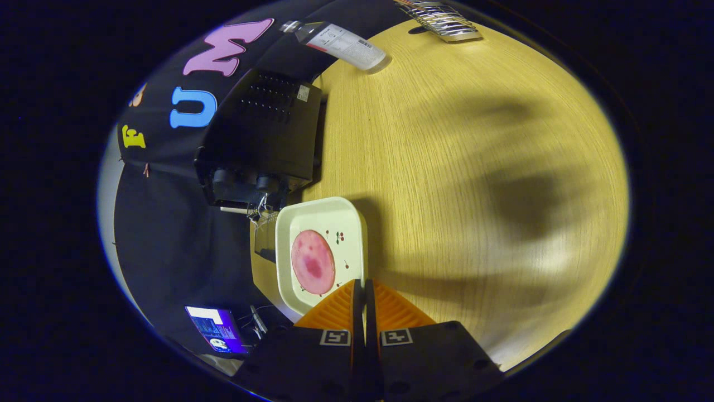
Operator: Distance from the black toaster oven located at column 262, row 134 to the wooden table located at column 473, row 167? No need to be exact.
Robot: Close to 259 mm.
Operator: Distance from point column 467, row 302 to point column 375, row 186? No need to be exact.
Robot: Close to 157 mm.
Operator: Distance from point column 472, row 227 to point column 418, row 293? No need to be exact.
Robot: Close to 82 mm.
